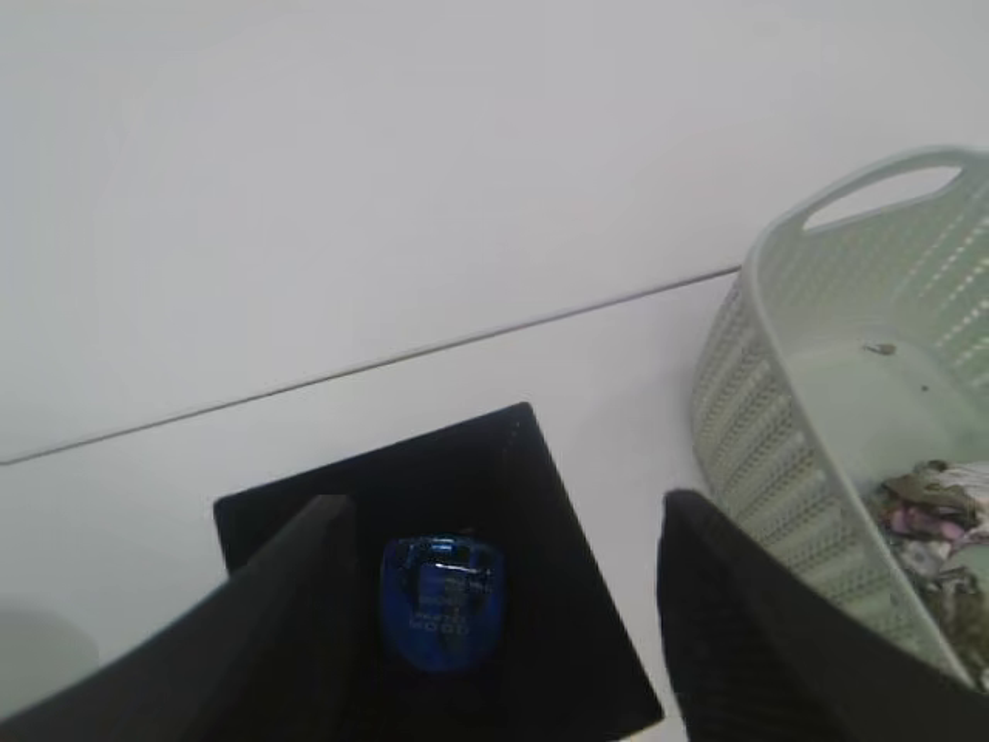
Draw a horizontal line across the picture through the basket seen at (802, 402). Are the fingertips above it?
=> No.
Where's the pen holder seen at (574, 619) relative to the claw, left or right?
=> I'd say right.
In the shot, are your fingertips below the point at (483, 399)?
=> Yes.
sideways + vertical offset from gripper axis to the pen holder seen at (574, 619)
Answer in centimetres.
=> It's 1.4 centimetres right and 3.9 centimetres down in the gripper's frame.
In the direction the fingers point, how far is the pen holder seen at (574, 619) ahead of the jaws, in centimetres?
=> Approx. 2.8 centimetres.
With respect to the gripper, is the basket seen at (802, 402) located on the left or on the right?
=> I'd say right.
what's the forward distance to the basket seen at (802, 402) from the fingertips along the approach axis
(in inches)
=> The basket seen at (802, 402) is 3.2 inches ahead.
